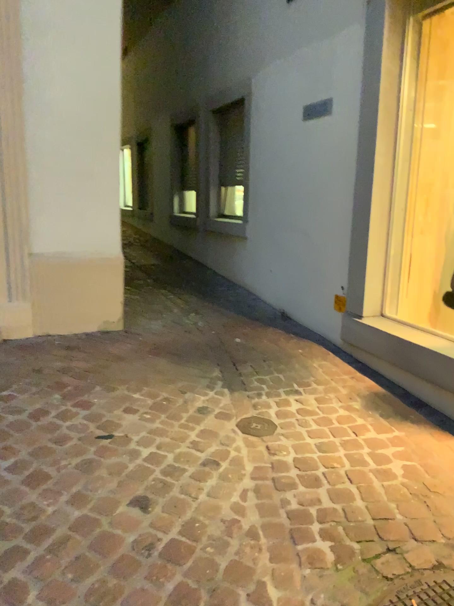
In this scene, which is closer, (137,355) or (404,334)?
(404,334)

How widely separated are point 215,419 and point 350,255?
4.90 feet

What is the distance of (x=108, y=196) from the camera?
134 inches

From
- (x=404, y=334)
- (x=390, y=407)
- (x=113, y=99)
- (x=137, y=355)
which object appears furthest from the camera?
(x=113, y=99)

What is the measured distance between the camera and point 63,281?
131 inches

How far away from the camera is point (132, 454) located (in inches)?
81.8

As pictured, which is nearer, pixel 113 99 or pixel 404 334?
pixel 404 334

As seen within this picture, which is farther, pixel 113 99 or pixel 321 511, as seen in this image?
pixel 113 99

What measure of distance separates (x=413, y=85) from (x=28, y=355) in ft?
9.35

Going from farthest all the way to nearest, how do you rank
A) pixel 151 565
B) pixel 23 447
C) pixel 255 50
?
pixel 255 50
pixel 23 447
pixel 151 565

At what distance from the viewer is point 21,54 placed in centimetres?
298

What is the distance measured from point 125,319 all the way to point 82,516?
7.47ft

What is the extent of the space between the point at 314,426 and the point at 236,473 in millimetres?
569

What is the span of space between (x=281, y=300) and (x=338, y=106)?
1.63m

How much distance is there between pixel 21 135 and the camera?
120 inches

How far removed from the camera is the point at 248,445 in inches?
88.8

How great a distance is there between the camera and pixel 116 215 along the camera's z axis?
11.3 ft

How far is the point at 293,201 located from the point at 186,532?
288cm

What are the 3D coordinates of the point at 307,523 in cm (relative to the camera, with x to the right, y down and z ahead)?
(29, 81, 178)

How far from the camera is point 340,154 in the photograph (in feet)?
11.1

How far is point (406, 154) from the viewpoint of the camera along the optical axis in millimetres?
3160

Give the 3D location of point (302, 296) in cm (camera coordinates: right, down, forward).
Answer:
(61, 0, 397)

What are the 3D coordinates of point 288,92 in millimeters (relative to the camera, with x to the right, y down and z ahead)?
(497, -1623, 3979)
